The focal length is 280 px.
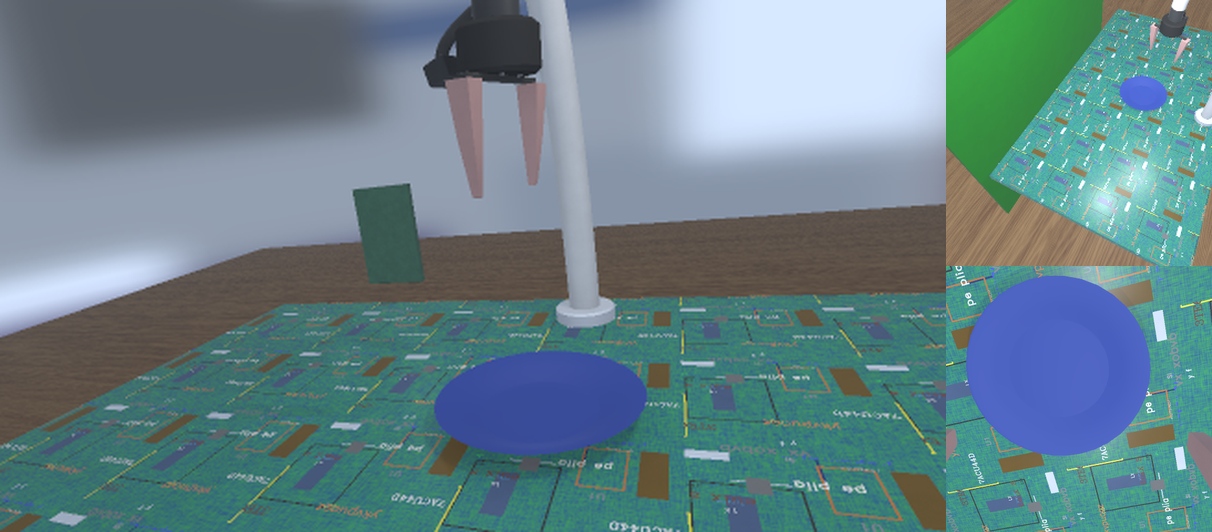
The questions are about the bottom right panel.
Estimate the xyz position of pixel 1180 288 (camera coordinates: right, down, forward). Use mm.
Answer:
(118, -128, 323)

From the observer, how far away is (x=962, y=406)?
37.9 cm

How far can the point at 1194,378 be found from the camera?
0.358 m

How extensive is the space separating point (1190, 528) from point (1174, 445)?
0.146 metres

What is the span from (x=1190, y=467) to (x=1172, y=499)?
58 mm

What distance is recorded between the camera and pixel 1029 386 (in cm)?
36.3

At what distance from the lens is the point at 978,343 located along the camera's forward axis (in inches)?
13.02

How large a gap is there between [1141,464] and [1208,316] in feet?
0.699

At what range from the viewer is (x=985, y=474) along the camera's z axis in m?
0.414

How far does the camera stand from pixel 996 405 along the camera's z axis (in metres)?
0.361

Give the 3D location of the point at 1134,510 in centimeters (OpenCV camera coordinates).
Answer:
(8.3, 16.6, 42.8)

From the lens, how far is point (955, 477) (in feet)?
1.369

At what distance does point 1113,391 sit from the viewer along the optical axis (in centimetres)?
35.9

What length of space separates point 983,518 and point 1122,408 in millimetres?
280

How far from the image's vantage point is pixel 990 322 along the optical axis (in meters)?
0.323

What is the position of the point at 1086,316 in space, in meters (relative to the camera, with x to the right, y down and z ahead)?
(0.009, -0.097, 0.328)
